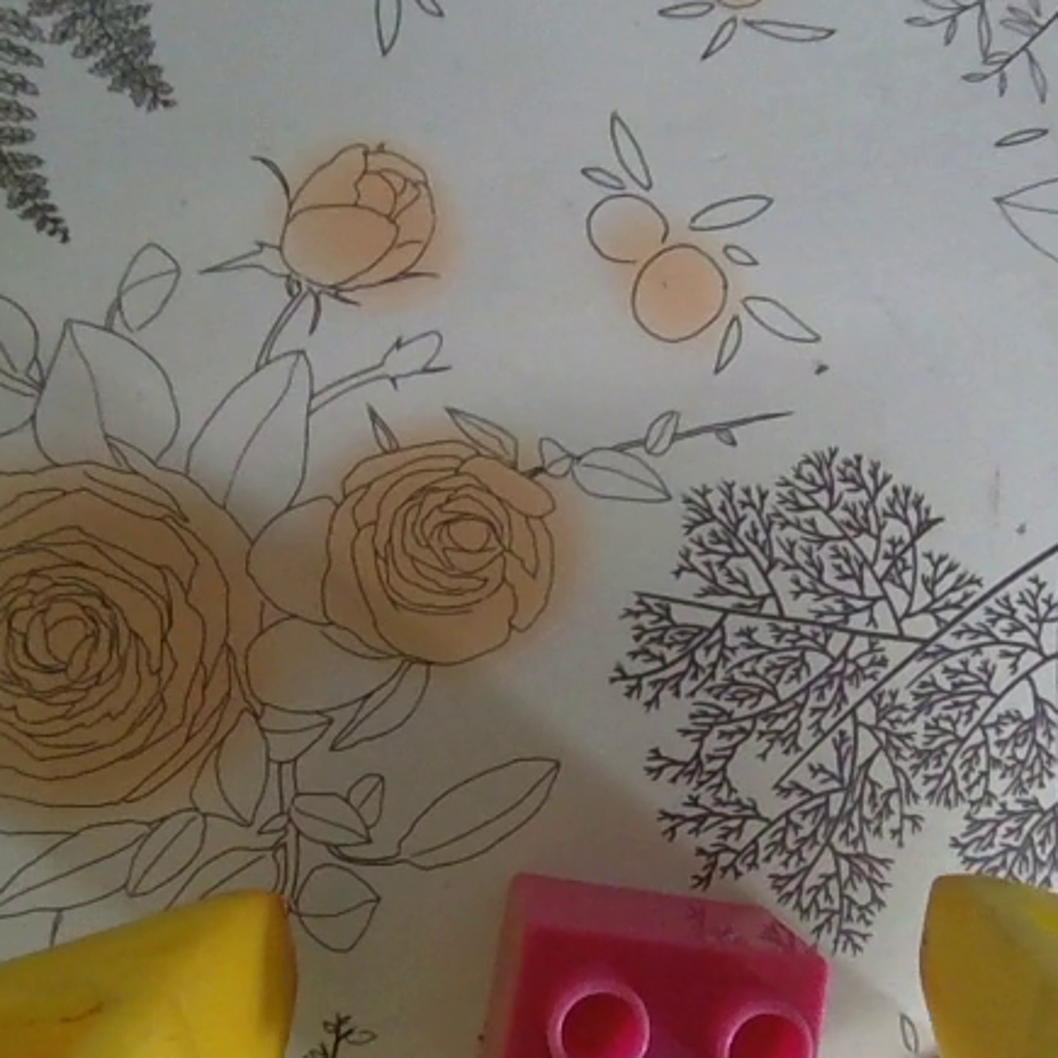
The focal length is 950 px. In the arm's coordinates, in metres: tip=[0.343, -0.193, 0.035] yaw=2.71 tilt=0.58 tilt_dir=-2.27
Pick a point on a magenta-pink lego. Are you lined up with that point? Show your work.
Magenta-pink lego: at (655, 1034)
Spot straight below the gripper: (607, 931)
Gap right in the picture ~ 0.004 m
Gap up in the picture ~ -0.009 m
Picture right, in the arm's axes = (cos(yaw), sin(yaw)) = (cos(2.71), sin(2.71)) = (-0.908, 0.418)
Picture up, in the arm's axes = (-sin(yaw), cos(yaw)) = (-0.418, -0.908)
Move = gap right * picture right + gap up * picture up = 0.004 * (-0.908, 0.418) + (-0.009) * (-0.418, -0.908) = (0.000, 0.010) m
Goal = tip + move = (0.343, -0.193) + (0.000, 0.010) = (0.343, -0.183) m
Length of the move = sqrt(0.000**2 + 0.010**2) = 0.010 m
Lined up (within 0.02 m)? 0.010 < 0.02, so yes
